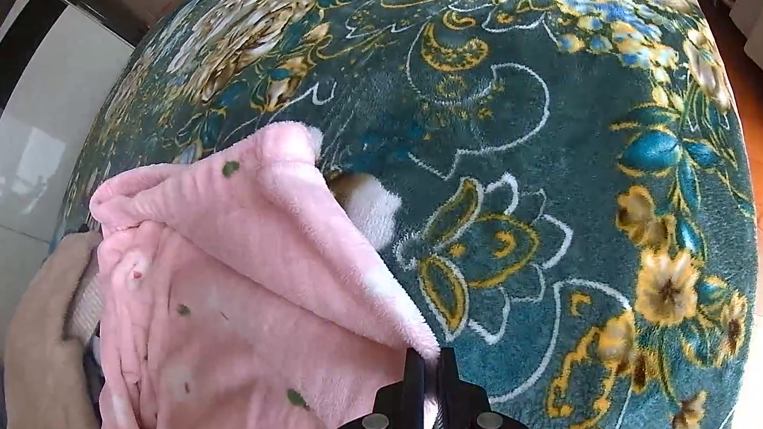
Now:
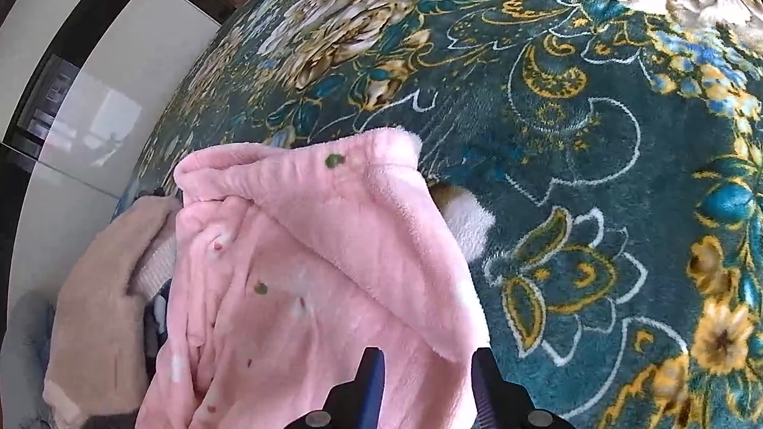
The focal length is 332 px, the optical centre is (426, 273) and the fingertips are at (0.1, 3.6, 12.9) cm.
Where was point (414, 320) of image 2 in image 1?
[335, 318]
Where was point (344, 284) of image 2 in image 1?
[260, 293]
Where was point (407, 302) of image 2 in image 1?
[323, 302]
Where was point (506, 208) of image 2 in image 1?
[412, 187]
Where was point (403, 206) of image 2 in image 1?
[293, 203]
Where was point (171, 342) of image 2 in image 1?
[108, 383]
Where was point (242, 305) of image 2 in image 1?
[169, 332]
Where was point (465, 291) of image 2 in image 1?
[380, 280]
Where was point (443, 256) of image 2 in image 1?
[342, 247]
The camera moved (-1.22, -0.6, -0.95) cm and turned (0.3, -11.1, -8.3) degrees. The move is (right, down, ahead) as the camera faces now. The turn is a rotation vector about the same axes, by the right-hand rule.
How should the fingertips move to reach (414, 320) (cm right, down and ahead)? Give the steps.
Match in image 1: (335, 318)
Lens distortion: too large to triangulate
Estimated depth ≈ 16.2 cm
Right of the camera = (x - centre x) × depth / focal length = (414 - 426) × 16.2 / 332 = -0.6 cm
Down from the camera = (y - centre y) × depth / focal length = (320 - 273) × 16.2 / 332 = 2.3 cm
From the fingertips = (right, down, depth) - fingertips = (-0.6, 2.3, 16.2) - (0.1, 3.6, 12.9) = (-0.7, -1.3, 3.3) cm
If I closed now, would that point be between the fingertips? no
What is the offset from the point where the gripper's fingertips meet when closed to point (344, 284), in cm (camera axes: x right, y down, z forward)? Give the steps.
Match in image 1: (260, 293)
Lens distortion: too large to triangulate
Estimated depth ≈ 19.3 cm
Right of the camera = (x - centre x) × depth / focal length = (344 - 426) × 19.3 / 332 = -4.8 cm
Down from the camera = (y - centre y) × depth / focal length = (284 - 273) × 19.3 / 332 = 0.6 cm
From the fingertips = (right, down, depth) - fingertips = (-4.8, 0.6, 19.3) - (0.1, 3.6, 12.9) = (-4.9, -3.0, 6.4) cm
If I closed now, would that point be between the fingertips? no
